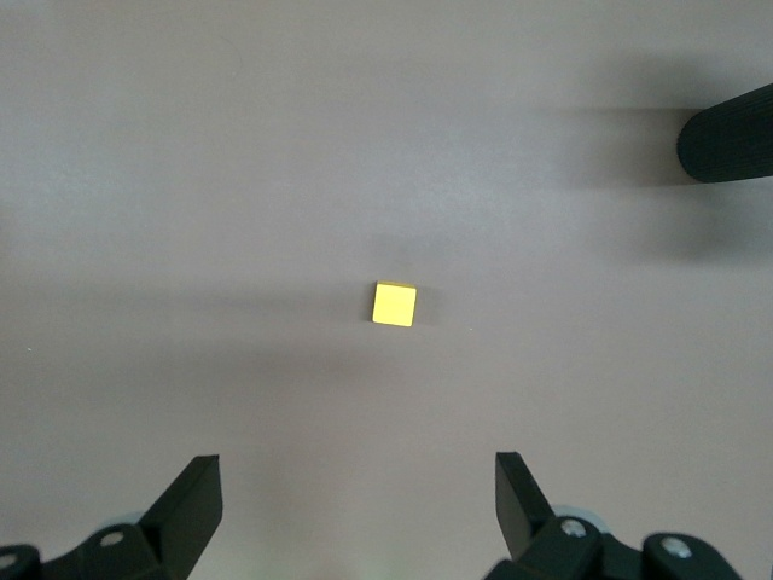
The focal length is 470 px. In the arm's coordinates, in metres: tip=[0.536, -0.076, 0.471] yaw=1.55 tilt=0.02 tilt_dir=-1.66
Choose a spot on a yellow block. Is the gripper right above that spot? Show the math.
Yellow block: pixel (394, 305)
Going straight down, the gripper lands at: (385, 300)
Error right in the picture ≈ 0.011 m
Error up in the picture ≈ -0.006 m
Picture right, in the arm's axes = (cos(yaw), sin(yaw)) = (cos(1.55), sin(1.55)) = (0.021, 1.000)
Picture up, in the arm's axes = (-sin(yaw), cos(yaw)) = (-1.000, 0.021)
Move = error right × picture right + error up × picture up = 0.011 × (0.021, 1.000) + (-0.006) × (-1.000, 0.021) = (0.006, 0.011) m
Target = tip + move = (0.536, -0.076) + (0.006, 0.011) = (0.542, -0.065) m
Distance to move = √(0.006² + 0.011²) = 0.013 m
Lined up (within 0.02 m)? 0.013 < 0.02, so yes
